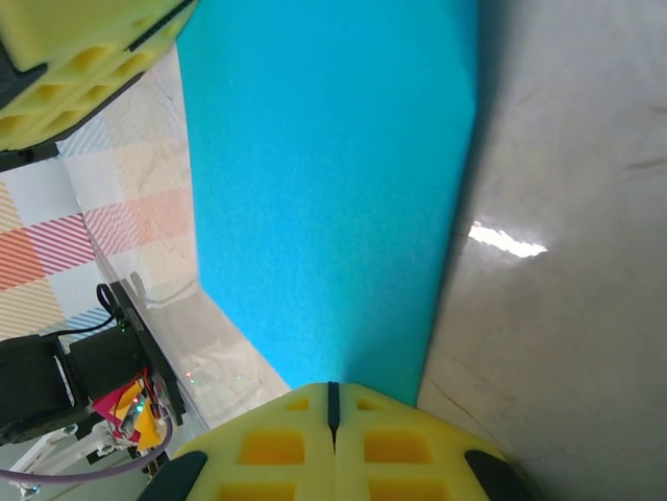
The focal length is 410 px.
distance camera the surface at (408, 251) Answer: 63mm.
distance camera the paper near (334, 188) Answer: 73mm.
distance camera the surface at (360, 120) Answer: 62mm.
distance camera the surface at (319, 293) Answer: 90mm.
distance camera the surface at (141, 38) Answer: 90mm.
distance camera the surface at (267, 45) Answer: 75mm.
